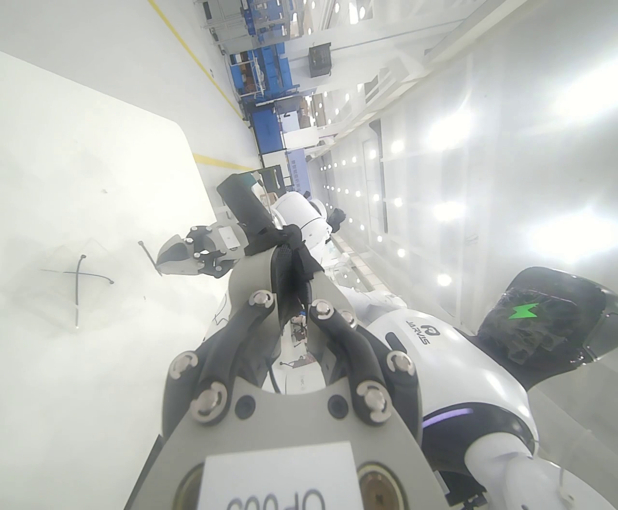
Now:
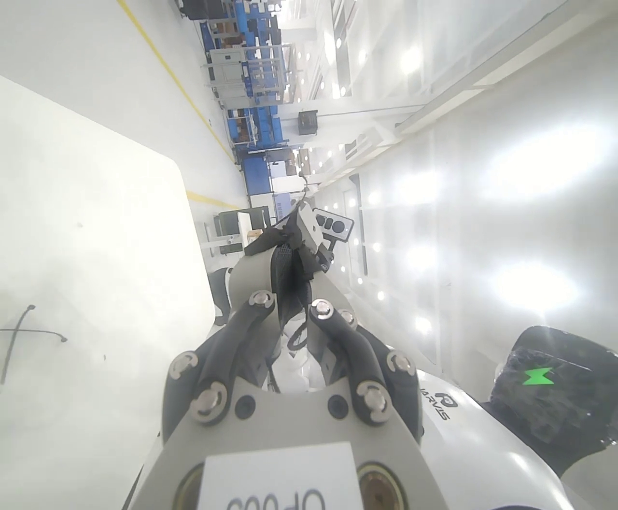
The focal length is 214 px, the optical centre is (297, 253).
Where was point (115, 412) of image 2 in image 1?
[159, 337]
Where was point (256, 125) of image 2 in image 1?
[262, 71]
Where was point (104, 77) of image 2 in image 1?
[98, 34]
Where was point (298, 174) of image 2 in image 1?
[312, 125]
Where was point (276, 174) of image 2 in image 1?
[289, 128]
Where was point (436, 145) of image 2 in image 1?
[474, 73]
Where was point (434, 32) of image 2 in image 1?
out of view
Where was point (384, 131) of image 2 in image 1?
[410, 61]
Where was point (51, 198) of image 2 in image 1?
[78, 169]
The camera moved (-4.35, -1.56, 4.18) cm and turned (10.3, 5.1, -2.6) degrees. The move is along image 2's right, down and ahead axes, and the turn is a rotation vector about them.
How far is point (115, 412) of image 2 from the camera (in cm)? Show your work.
Same point in image 1: (159, 337)
Lens distortion: small
With the camera's turn undone = (159, 337) rotated by (-10.3, -5.1, 2.6) degrees = (110, 385)
Disparity in y = 385 - 412 = -27 px
Pixels from centre = 385 - 253 = 132 px
Depth = (focal length · move down - pixels from centre · move ahead) / disparity = (214 · (-1.56) - 132 · 4.18) / (-27) = (-333.84 - 551.76) / (-27) = -885.6 / (-27) = 32.8 cm
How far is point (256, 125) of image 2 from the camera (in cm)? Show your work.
Same point in image 1: (262, 71)
Lens distortion: small
With the camera's turn undone = (262, 71) rotated by (-10.3, -5.1, 2.6) degrees = (254, 125)
Disparity in x = 254 - 256 = -2 px, too small to triangulate
Depth by eye ≈ 528.4 cm
